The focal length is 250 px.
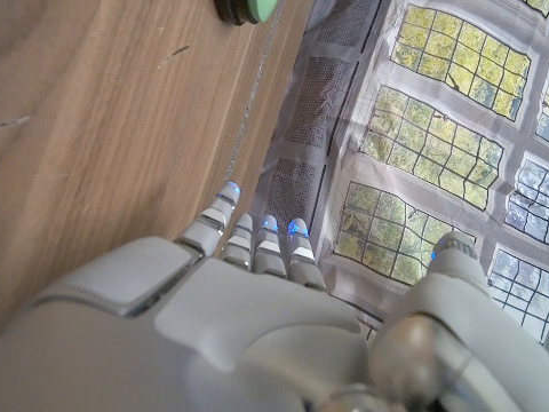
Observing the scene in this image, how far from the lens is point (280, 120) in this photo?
2.093 ft

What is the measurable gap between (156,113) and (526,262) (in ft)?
2.70

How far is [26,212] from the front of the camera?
11.7cm

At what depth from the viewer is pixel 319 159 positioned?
58.7cm

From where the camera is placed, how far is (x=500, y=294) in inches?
21.98

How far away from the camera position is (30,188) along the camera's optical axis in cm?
11.6

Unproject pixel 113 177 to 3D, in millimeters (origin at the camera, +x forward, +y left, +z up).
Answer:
(160, 93, 15)

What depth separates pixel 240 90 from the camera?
12.85 inches

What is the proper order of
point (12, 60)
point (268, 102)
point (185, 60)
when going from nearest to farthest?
point (12, 60) < point (185, 60) < point (268, 102)

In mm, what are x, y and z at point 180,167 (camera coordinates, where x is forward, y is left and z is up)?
(233, 81, 31)

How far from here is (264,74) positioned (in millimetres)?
409

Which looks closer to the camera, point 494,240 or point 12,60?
point 12,60

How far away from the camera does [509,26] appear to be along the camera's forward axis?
591mm

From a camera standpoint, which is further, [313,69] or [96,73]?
[313,69]

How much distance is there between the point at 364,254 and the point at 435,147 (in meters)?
0.28

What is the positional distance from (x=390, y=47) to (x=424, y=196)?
0.34 metres

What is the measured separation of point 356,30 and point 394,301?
595 millimetres

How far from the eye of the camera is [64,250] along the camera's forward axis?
0.462 feet

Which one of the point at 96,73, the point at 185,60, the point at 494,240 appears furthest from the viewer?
the point at 494,240

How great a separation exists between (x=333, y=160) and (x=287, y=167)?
0.357ft

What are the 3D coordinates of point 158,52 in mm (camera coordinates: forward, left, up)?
(166, 69, 86)

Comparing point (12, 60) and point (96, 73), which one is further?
point (96, 73)

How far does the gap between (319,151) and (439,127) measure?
287mm
